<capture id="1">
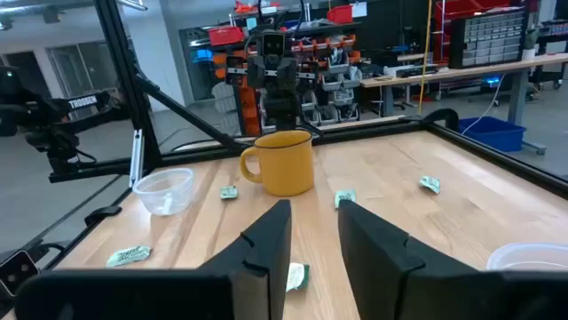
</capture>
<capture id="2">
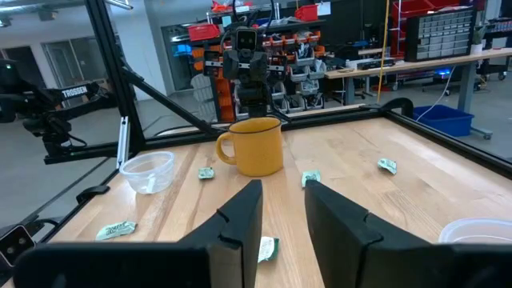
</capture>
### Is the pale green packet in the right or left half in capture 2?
left

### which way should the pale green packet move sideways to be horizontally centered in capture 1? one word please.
right

